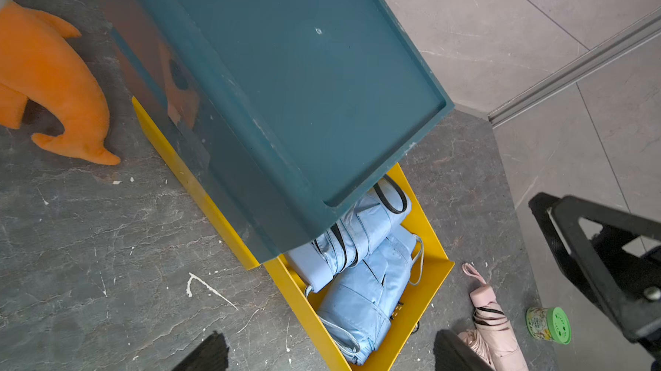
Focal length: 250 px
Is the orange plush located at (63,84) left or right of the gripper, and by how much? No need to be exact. For the orange plush located at (63,84): 27 cm to the left.
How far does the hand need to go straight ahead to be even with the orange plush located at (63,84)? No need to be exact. I'd say 21 cm.
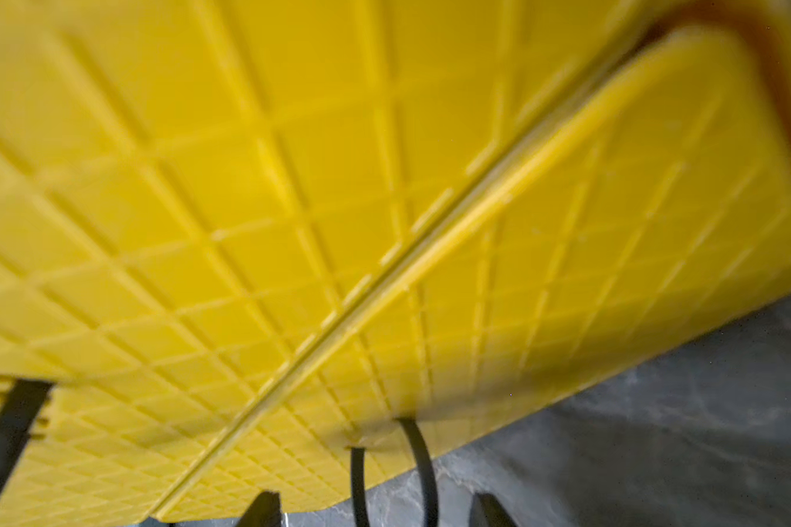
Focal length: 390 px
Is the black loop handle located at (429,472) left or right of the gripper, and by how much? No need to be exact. For the black loop handle located at (429,472): 1 cm to the right.
